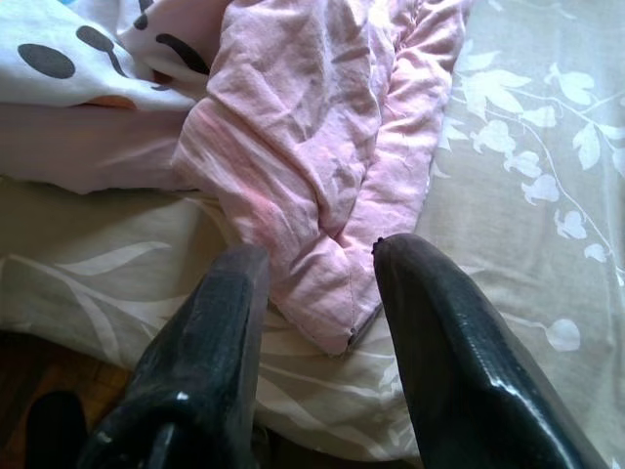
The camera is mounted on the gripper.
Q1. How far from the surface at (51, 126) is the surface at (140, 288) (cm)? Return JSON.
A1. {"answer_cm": 10.3}

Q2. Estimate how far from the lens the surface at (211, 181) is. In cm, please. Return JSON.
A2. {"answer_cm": 17.6}

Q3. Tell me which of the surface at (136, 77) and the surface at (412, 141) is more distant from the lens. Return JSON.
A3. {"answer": "surface at (412, 141)"}

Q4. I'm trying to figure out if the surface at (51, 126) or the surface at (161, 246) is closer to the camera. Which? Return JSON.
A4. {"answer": "surface at (51, 126)"}

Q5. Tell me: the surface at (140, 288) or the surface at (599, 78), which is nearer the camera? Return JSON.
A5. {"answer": "surface at (140, 288)"}

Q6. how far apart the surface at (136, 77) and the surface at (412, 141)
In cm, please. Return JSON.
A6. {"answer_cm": 17.3}

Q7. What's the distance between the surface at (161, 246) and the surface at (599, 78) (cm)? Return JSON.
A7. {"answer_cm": 35.5}

